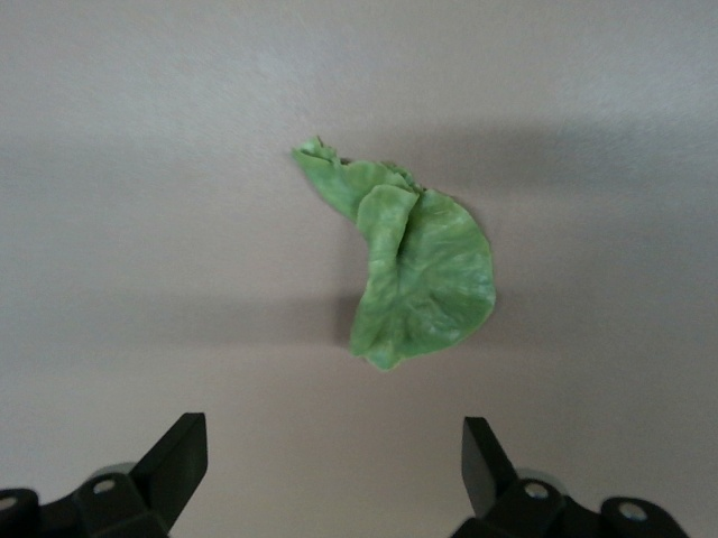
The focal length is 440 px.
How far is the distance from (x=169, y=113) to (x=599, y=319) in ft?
0.900

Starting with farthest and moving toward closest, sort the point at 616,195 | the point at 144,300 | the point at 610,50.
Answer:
the point at 144,300 > the point at 616,195 > the point at 610,50

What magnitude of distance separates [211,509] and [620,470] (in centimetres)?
29.3

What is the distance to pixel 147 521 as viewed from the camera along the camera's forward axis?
85mm

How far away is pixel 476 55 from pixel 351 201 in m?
0.098

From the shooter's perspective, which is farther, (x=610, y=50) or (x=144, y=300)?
(x=144, y=300)

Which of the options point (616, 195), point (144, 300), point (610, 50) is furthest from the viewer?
point (144, 300)

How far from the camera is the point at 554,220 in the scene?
0.796 feet

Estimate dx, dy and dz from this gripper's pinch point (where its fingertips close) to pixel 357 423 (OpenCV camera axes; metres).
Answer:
(0.007, 0.038, 0.128)

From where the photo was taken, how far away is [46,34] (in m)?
0.227

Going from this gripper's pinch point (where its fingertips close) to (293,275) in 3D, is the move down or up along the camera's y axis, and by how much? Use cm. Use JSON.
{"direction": "up", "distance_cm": 6.1}

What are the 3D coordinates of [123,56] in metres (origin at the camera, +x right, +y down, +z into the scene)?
(-0.126, -0.115, 0.228)

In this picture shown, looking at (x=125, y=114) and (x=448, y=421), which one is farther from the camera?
(x=448, y=421)

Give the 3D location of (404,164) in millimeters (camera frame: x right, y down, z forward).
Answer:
(23, -60, 238)

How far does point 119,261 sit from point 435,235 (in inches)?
7.53

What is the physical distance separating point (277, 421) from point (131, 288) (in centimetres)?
12.8

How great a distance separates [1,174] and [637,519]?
33.2 cm

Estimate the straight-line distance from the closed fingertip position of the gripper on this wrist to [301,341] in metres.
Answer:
0.116

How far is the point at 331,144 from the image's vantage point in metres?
0.237

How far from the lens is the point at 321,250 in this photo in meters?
0.256

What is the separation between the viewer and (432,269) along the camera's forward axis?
0.249 metres

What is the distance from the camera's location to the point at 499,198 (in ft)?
0.791

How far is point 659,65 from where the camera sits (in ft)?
0.708

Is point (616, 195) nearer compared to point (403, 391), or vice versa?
point (616, 195)

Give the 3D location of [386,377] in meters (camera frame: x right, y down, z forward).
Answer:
(0.015, 0.067, 0.280)

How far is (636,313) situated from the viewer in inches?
10.11

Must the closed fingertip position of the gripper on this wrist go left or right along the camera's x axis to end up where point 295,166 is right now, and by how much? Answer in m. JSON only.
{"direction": "left", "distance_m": 0.027}
